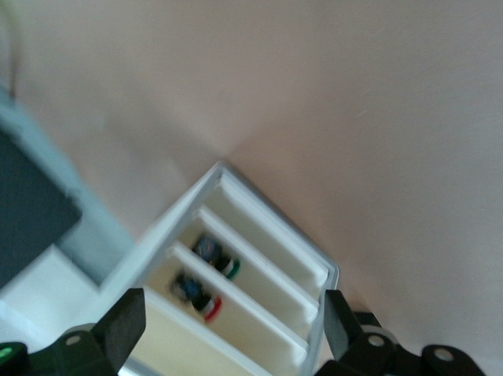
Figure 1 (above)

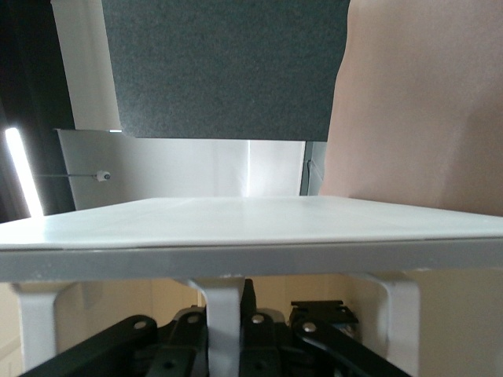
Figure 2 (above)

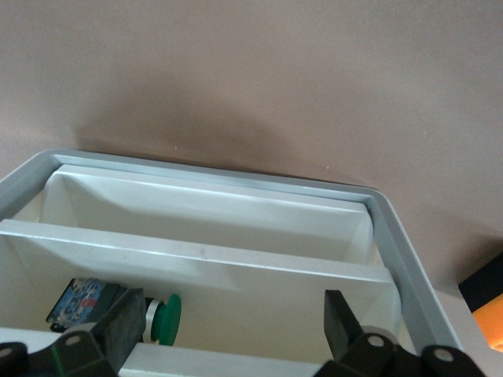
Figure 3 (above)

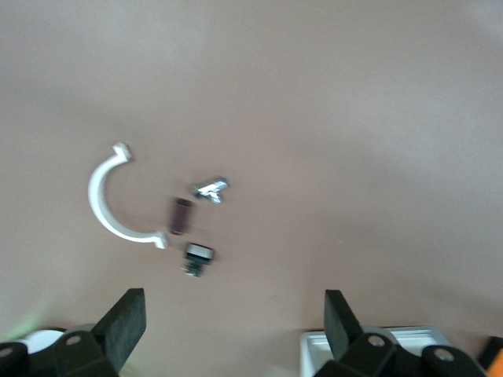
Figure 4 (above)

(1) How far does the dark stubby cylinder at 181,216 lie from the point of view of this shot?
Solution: The dark stubby cylinder at 181,216 sits about 54.2 cm away.
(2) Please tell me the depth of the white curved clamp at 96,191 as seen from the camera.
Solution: Maybe 53.2 cm.
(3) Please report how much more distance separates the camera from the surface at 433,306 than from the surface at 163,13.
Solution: By about 17.9 cm.
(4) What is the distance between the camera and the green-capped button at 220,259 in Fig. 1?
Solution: About 47.2 cm from the camera.
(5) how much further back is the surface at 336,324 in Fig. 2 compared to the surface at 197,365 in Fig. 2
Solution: I'd say 7.6 cm.
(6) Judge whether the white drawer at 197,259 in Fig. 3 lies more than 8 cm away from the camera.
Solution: Yes
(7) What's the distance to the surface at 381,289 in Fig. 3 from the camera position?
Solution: 18.9 cm or so.
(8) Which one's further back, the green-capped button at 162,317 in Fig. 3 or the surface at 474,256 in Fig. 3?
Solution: Looks like the surface at 474,256 in Fig. 3.
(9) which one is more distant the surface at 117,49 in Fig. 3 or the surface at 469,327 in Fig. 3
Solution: The surface at 469,327 in Fig. 3.
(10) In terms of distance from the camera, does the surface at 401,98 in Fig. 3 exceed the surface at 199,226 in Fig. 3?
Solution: No
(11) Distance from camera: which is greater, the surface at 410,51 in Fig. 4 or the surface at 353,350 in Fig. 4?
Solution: The surface at 410,51 in Fig. 4 is the more distant one.
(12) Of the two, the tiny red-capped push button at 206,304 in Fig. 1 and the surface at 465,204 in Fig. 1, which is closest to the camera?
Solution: The surface at 465,204 in Fig. 1 is nearer the lens.
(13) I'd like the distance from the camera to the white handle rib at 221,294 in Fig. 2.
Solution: It's 11.1 cm away.
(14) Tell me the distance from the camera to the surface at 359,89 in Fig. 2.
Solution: 41.1 cm from the camera.
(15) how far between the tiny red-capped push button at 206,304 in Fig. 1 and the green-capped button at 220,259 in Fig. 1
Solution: Approximately 7.0 cm.
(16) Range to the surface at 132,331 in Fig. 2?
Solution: Looks like 10.8 cm.
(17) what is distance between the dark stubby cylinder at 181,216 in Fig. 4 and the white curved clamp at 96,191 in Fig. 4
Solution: 15.3 cm or so.
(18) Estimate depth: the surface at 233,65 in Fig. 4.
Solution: The surface at 233,65 in Fig. 4 sits about 48.1 cm away.
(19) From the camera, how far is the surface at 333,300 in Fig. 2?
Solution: Around 18.3 cm.
